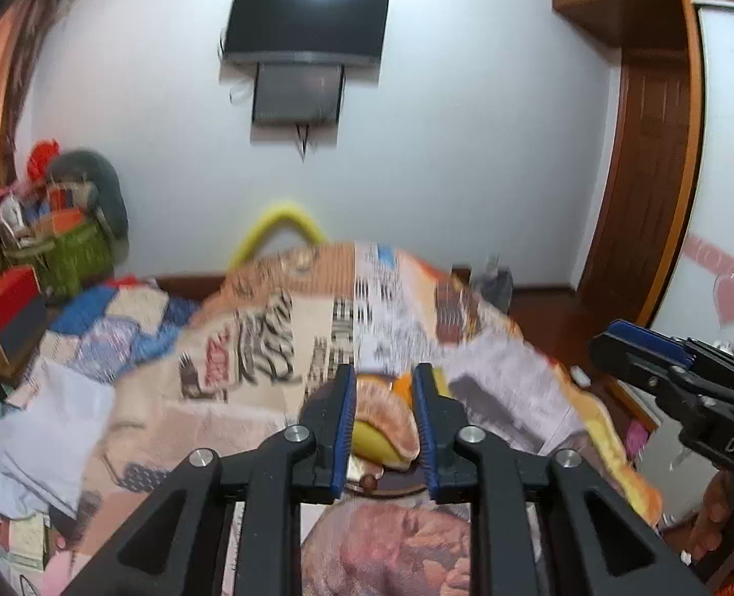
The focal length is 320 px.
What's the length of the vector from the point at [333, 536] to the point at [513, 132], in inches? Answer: Approx. 76.7 inches
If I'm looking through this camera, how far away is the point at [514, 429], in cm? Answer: Approx. 37.2 centimeters
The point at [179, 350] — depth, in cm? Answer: Approx. 43.2 centimeters
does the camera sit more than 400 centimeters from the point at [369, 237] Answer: No
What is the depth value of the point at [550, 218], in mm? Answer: Approx. 1858 millimeters
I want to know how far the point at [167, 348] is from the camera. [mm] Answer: Approx. 749 millimeters
